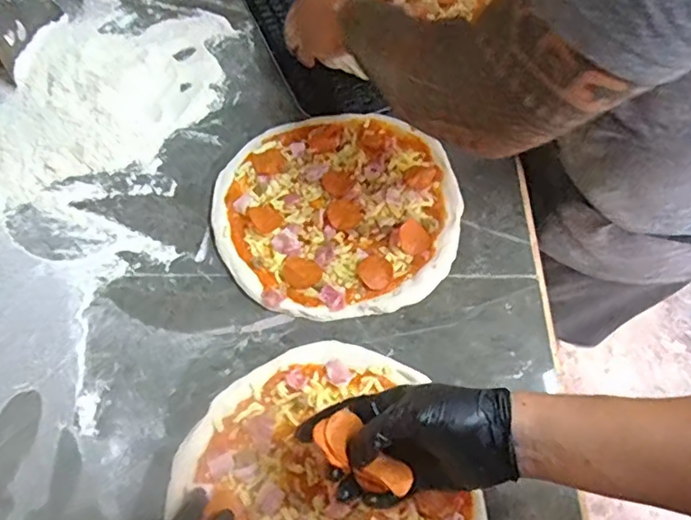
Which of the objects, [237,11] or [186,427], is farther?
[237,11]

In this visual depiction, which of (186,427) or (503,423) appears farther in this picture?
(186,427)

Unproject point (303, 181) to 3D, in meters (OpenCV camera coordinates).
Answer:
(-0.050, -0.093, 0.675)

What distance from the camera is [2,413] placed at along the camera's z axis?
0.55 m

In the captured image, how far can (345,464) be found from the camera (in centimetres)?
43.8

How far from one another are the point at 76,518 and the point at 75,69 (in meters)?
0.56

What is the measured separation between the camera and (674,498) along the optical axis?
384mm

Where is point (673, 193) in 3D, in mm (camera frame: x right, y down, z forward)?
(340, -69, 595)

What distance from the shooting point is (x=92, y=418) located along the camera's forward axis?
21.57 inches

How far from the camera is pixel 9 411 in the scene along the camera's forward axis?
55.4 cm

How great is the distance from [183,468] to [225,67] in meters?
0.53

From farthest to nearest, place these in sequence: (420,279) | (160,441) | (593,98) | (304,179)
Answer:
(304,179)
(420,279)
(160,441)
(593,98)

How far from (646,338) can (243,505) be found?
54.72 inches

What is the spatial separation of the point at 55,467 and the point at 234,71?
527mm

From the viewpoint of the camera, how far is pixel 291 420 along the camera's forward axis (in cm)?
53.8

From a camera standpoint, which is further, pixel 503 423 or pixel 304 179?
pixel 304 179

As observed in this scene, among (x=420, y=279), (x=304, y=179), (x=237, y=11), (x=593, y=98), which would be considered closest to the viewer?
(x=593, y=98)

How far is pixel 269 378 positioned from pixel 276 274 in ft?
0.38

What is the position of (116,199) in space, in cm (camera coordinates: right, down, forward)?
(-27.0, -7.2, 67.4)

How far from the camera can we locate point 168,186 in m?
0.69

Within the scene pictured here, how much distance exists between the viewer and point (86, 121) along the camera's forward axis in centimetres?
70.1

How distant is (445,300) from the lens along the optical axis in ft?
2.01

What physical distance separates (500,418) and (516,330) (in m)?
0.19
